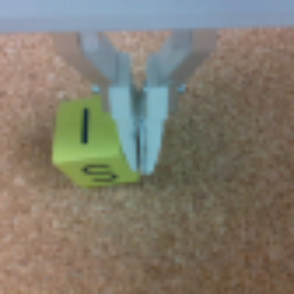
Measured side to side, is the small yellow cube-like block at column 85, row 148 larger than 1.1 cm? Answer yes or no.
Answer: Yes
